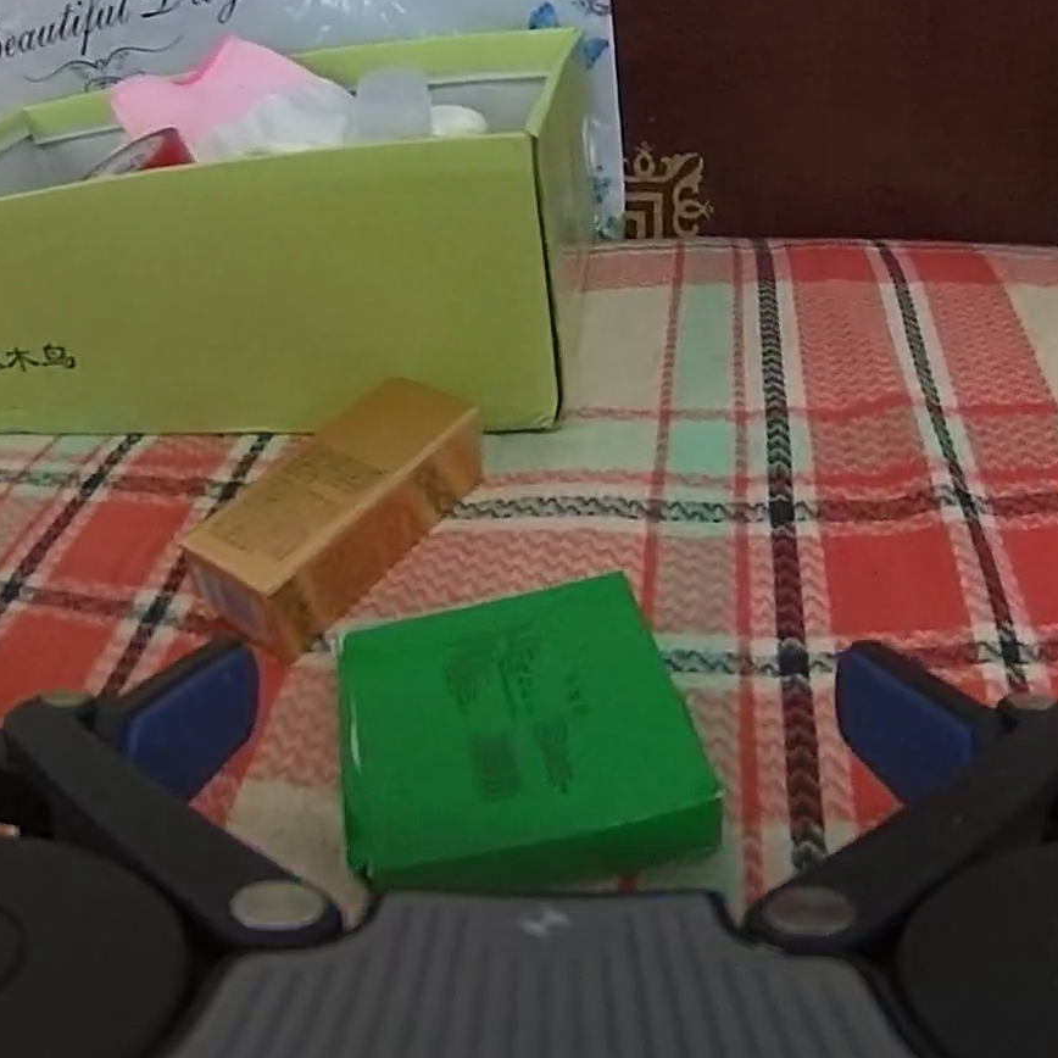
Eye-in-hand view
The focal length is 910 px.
the gold box seen at (346, 514) grip opening (m): 0.039
closer one (the gold box seen at (346, 514), the flat green box seen at (529, 746)): flat green box
